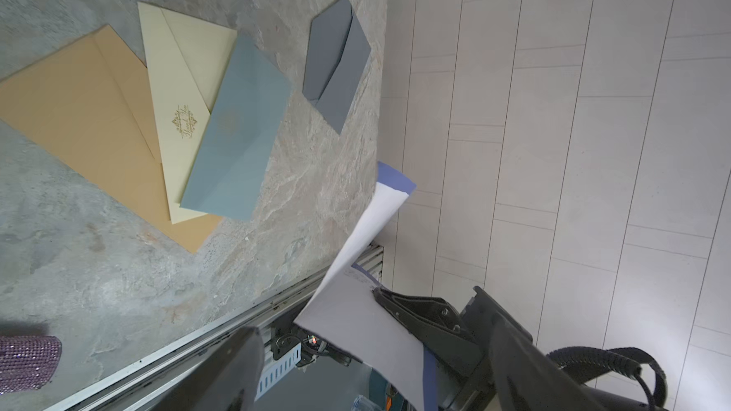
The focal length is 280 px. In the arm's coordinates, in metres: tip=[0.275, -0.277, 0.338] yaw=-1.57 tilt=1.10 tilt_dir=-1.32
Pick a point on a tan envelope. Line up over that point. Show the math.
Tan envelope: pixel (78, 102)
Spot straight below the gripper: (52, 199)
Offset right in the image ≈ 0.030 m
Offset up in the image ≈ 0.076 m
Image right, in the arm's axes = (cos(yaw), sin(yaw)) = (cos(-1.57), sin(-1.57)) = (0.001, -1.000)
Image up, in the arm's axes = (-sin(yaw), cos(yaw)) = (1.000, 0.001)
Move = offset right × image right + offset up × image up = 0.030 × (0.001, -1.000) + 0.076 × (1.000, 0.001) = (0.076, -0.030) m
Goal = tip + move = (0.275, -0.277) + (0.076, -0.030) = (0.351, -0.307) m
Distance to move = √(0.076² + (-0.030)²) = 0.082 m
Lined up to begin with (within 0.02 m)? 0.082 ≥ 0.02, so no
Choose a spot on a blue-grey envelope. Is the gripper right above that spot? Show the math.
Blue-grey envelope: pixel (237, 133)
Spot straight below the gripper: (52, 199)
Offset right in the image ≈ 0.178 m
Offset up in the image ≈ 0.038 m
Image right, in the arm's axes = (cos(yaw), sin(yaw)) = (cos(-1.57), sin(-1.57)) = (0.001, -1.000)
Image up, in the arm's axes = (-sin(yaw), cos(yaw)) = (1.000, 0.001)
Move = offset right × image right + offset up × image up = 0.178 × (0.001, -1.000) + 0.038 × (1.000, 0.001) = (0.038, -0.178) m
Goal = tip + move = (0.275, -0.277) + (0.038, -0.178) = (0.313, -0.455) m
Distance to move = √(0.038² + (-0.178)²) = 0.182 m
Lined up (within 0.02 m)? 0.182 ≥ 0.02, so no
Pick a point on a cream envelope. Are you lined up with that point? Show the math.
Cream envelope: pixel (177, 60)
Spot straight below the gripper: (52, 199)
Offset right in the image ≈ 0.115 m
Offset up in the image ≈ 0.119 m
Image right, in the arm's axes = (cos(yaw), sin(yaw)) = (cos(-1.57), sin(-1.57)) = (0.001, -1.000)
Image up, in the arm's axes = (-sin(yaw), cos(yaw)) = (1.000, 0.001)
Move = offset right × image right + offset up × image up = 0.115 × (0.001, -1.000) + 0.119 × (1.000, 0.001) = (0.119, -0.115) m
Goal = tip + move = (0.275, -0.277) + (0.119, -0.115) = (0.394, -0.392) m
Distance to move = √(0.119² + (-0.115)²) = 0.165 m
Lined up (within 0.02 m)? 0.165 ≥ 0.02, so no
